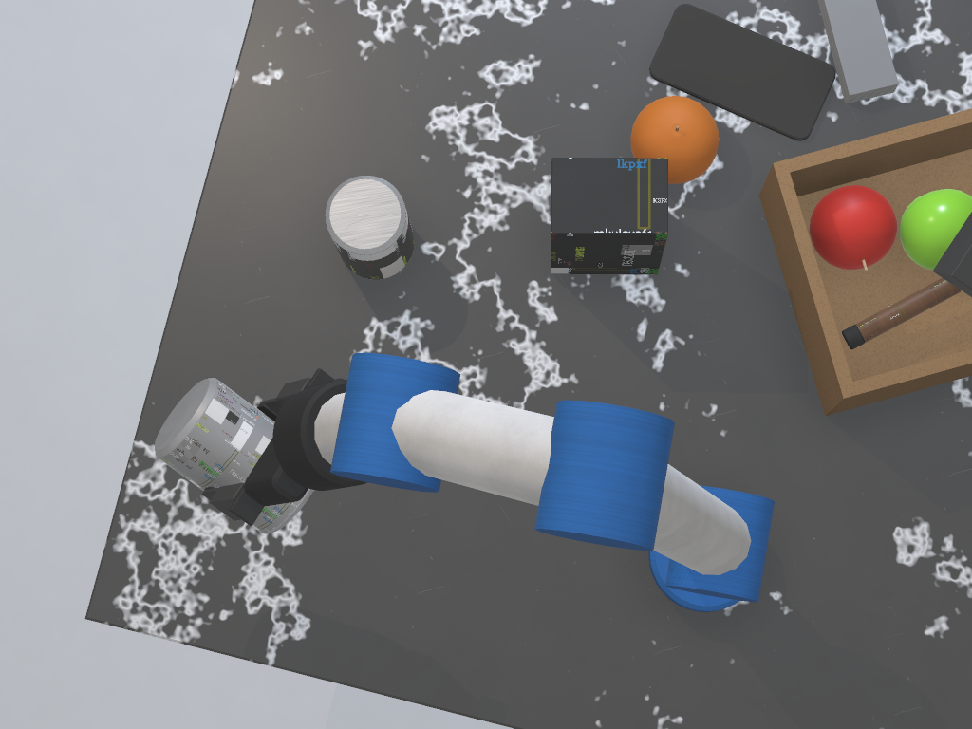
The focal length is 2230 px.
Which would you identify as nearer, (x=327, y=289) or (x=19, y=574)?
(x=327, y=289)

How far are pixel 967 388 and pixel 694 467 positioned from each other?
0.243 meters

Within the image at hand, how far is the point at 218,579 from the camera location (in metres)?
1.899

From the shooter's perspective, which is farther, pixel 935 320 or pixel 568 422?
pixel 935 320

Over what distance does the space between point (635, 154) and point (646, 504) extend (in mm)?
637

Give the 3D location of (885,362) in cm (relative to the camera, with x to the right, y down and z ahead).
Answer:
(34.1, -0.2, 190.6)

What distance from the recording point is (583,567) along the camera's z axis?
6.206 ft

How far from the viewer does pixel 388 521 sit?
74.87 inches

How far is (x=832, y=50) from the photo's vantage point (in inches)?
76.38

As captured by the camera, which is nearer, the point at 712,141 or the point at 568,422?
the point at 568,422

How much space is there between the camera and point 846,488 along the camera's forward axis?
1.895m

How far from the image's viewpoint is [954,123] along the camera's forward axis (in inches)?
71.42

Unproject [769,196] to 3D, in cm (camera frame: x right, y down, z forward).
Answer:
(23.8, -14.2, 187.8)

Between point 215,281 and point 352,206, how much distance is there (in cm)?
18.2

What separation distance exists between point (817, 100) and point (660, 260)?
8.46 inches

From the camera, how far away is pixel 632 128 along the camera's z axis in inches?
74.90

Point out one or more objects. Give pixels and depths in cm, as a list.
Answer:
- can (370,227): 181.3 cm
- phone (742,72): 194.0 cm

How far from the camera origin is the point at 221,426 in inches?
65.32
